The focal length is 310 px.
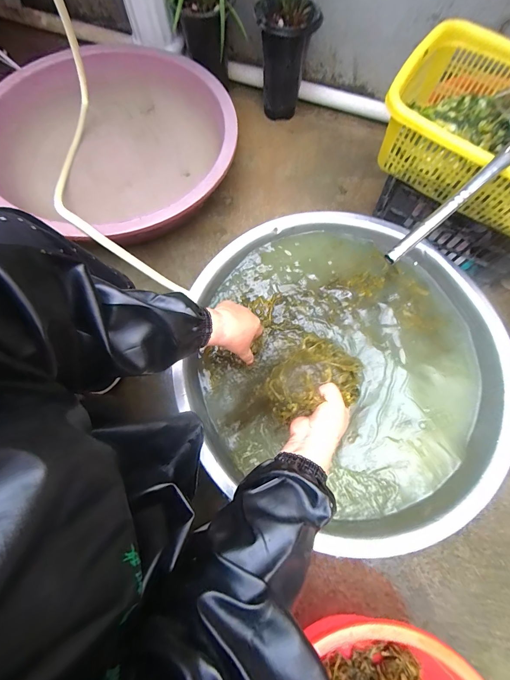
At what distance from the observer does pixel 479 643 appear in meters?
0.631

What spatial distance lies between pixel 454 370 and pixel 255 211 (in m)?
0.679

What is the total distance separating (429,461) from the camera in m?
0.607

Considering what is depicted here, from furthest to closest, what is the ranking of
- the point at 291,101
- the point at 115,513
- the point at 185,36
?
the point at 291,101
the point at 185,36
the point at 115,513

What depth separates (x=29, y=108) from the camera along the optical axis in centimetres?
83.1

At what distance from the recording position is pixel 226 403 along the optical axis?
64.7 centimetres

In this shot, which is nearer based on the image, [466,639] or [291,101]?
[466,639]

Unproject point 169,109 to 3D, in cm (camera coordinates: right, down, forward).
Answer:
(-25.5, -69.5, 89.4)

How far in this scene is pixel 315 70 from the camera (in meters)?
0.972

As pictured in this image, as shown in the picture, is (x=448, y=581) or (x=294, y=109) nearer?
(x=448, y=581)

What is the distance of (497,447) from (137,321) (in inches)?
25.43

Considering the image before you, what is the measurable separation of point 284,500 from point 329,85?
123.8cm

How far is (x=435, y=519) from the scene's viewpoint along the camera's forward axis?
1.776ft

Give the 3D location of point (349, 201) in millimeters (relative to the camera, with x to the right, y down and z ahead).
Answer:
(293, -431, 927)

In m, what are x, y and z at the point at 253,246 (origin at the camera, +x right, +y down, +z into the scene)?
(-0.003, -0.217, 0.702)

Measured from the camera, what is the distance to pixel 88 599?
19.9 cm

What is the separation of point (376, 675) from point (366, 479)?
12.96 inches

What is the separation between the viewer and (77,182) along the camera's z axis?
791 mm

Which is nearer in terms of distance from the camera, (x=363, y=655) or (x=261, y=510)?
(x=261, y=510)

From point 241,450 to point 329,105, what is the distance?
3.664ft

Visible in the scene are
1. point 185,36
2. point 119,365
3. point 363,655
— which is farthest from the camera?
point 185,36

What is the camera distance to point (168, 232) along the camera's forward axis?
0.865m

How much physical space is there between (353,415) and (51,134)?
1.105 metres
